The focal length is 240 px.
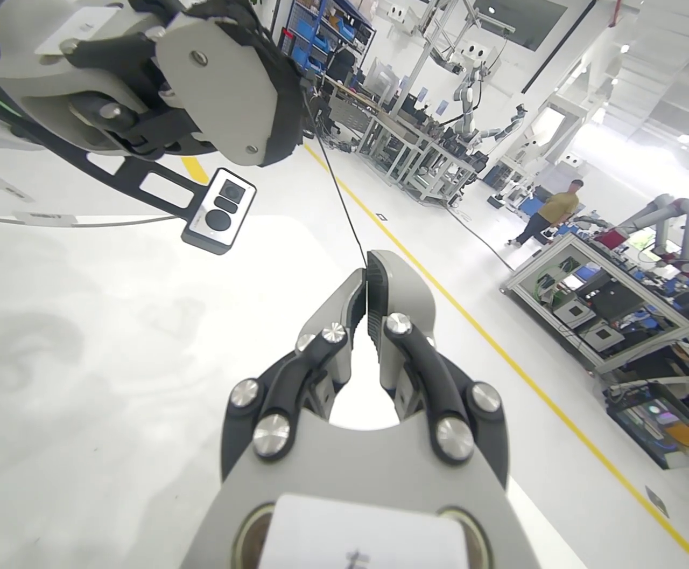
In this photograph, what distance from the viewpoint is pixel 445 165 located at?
3.669 meters

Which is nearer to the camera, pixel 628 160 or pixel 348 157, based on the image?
pixel 348 157

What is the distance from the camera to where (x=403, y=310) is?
0.097m

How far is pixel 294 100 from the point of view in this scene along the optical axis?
0.106 metres

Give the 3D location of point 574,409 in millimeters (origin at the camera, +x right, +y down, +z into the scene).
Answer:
(1659, 1138, 1901)

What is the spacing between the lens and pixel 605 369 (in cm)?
241.8

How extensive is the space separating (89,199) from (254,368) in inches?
57.77

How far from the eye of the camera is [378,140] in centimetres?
422.7

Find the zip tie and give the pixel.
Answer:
(340, 195)

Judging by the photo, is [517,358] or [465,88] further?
[465,88]

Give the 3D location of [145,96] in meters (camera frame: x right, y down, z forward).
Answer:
(-0.091, -0.070, 0.100)

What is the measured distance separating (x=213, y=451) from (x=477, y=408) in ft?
0.984

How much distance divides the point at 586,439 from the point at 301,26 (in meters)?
6.429

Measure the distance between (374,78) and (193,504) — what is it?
4.622 metres

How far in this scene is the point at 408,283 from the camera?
0.337 feet

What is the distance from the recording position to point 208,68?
9.0 cm

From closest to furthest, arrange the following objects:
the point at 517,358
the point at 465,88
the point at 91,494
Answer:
the point at 91,494 < the point at 517,358 < the point at 465,88

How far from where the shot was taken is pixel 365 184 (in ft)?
10.724
